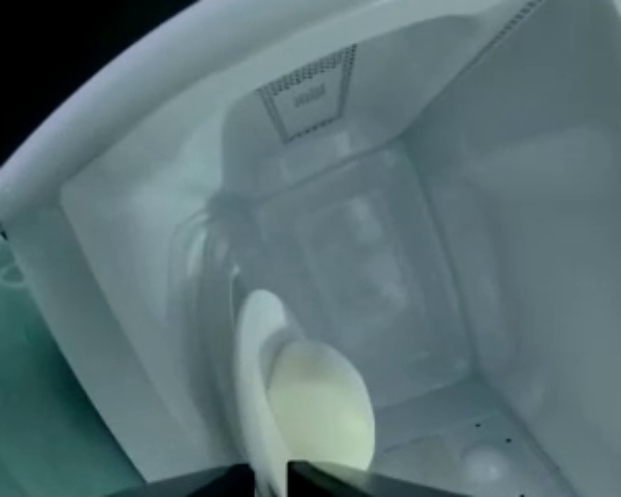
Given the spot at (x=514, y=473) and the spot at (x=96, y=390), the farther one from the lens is the spot at (x=514, y=473).
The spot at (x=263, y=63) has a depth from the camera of 3.2 inches.
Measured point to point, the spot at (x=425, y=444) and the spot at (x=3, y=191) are 13.7 inches apart.
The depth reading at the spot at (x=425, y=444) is 10.1 inches.
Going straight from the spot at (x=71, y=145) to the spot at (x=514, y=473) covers 12.9 inches.
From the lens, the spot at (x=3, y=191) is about 2.9 inches away.
